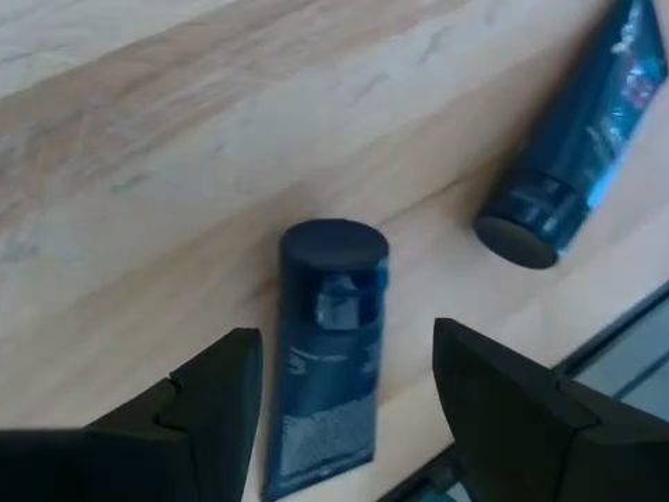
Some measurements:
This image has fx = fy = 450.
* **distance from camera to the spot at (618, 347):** 23 cm
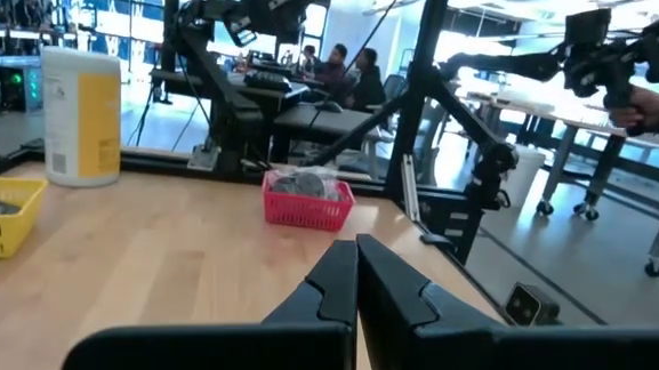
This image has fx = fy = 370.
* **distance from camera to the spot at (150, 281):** 40 cm
